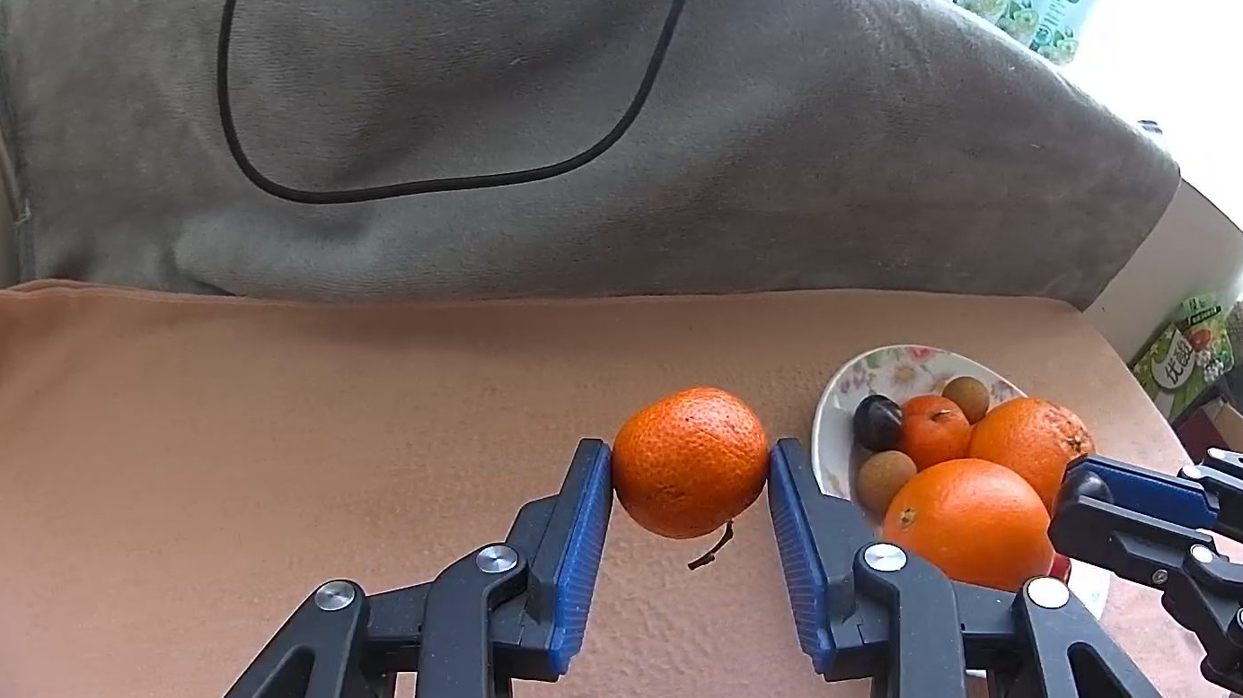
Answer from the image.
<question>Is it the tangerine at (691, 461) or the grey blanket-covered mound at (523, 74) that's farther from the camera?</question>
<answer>The grey blanket-covered mound.</answer>
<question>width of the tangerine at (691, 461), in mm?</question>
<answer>About 32 millimetres.</answer>
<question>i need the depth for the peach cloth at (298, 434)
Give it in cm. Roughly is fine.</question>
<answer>About 17 centimetres.</answer>
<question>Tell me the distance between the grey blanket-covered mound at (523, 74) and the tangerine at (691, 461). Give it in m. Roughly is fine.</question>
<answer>About 0.15 metres.</answer>
